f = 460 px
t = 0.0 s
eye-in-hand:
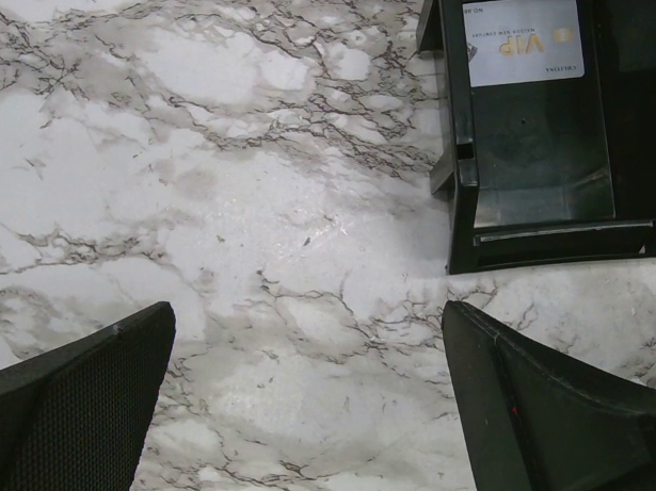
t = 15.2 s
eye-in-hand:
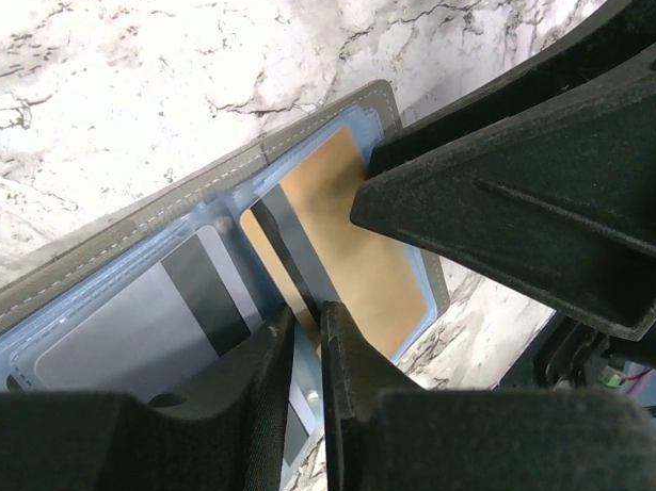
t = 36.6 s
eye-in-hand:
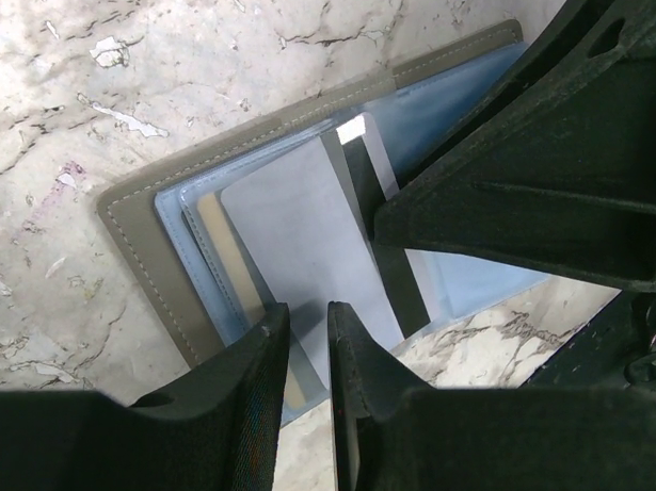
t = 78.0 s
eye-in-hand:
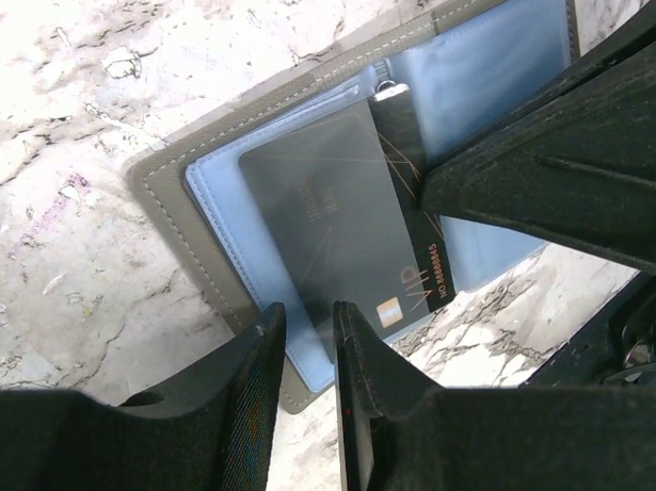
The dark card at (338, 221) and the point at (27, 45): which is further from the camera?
dark card at (338, 221)
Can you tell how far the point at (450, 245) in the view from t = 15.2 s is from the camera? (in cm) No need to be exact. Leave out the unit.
13
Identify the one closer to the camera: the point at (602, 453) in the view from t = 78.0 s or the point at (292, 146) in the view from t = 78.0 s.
point at (602, 453) in the view from t = 78.0 s
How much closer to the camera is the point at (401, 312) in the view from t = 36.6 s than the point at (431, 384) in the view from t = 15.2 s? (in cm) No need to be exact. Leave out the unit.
5
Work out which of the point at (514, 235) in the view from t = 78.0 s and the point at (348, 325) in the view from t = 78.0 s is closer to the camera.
point at (348, 325) in the view from t = 78.0 s
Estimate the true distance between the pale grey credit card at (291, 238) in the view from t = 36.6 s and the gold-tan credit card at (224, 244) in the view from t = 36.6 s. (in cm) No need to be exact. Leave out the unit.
2
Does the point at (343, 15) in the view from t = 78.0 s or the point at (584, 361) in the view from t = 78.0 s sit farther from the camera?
point at (584, 361) in the view from t = 78.0 s
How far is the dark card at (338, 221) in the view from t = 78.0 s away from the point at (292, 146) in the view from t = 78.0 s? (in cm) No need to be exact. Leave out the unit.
3
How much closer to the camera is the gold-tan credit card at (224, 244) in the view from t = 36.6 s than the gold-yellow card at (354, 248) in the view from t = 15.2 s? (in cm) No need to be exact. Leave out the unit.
2
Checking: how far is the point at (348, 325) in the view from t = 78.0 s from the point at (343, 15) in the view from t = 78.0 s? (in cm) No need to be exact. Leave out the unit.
9
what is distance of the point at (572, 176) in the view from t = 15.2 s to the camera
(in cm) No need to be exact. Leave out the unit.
11
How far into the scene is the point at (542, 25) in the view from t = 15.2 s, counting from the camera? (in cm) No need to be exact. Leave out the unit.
23
